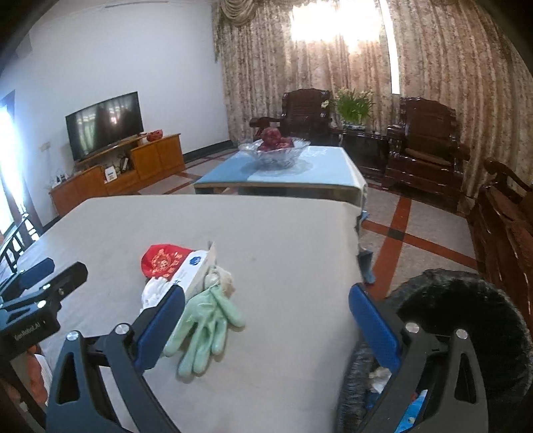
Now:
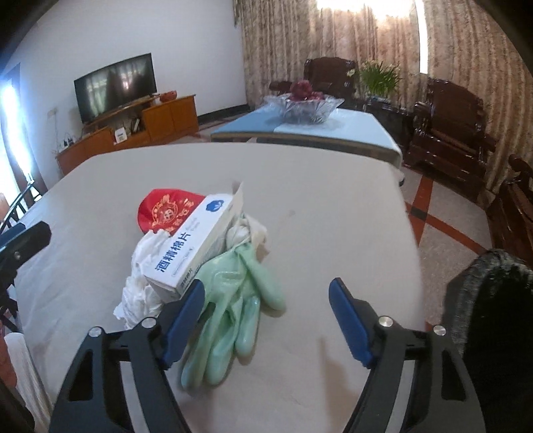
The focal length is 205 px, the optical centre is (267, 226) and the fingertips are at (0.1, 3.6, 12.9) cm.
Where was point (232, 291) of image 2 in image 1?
[208, 315]
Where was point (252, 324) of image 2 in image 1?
[222, 336]
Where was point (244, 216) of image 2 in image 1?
[215, 267]
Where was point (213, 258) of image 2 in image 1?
[196, 295]
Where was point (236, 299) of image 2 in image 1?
[211, 320]
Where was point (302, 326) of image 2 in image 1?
[257, 337]
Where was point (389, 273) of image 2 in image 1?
[326, 301]
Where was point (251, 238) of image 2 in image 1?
[220, 282]
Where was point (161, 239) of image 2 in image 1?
[161, 284]
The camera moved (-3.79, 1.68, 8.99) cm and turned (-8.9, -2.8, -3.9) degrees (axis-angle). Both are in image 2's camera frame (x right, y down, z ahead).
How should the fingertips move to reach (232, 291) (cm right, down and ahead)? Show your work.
Same point in image 1: (208, 315)
Lens distortion: too large to triangulate
Estimated depth: about 13.8 cm
Right of the camera: about -2.5 cm
Down from the camera: about 4.6 cm
Offset = (right, down, depth) - fingertips = (-2.5, 4.6, 13.8) - (0.1, 3.6, 12.9) = (-2.6, 1.0, 0.9) cm
Is that point where the fingertips would close? maybe
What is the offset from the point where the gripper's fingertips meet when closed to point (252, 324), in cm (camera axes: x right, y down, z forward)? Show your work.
Same point in image 1: (222, 336)
Lens distortion: too large to triangulate
Estimated depth: about 13.8 cm
Right of the camera: about -1.1 cm
Down from the camera: about 7.2 cm
Offset = (right, down, depth) - fingertips = (-1.1, 7.2, 13.8) - (0.1, 3.6, 12.9) = (-1.2, 3.6, 0.9) cm
Is that point where the fingertips would close? no
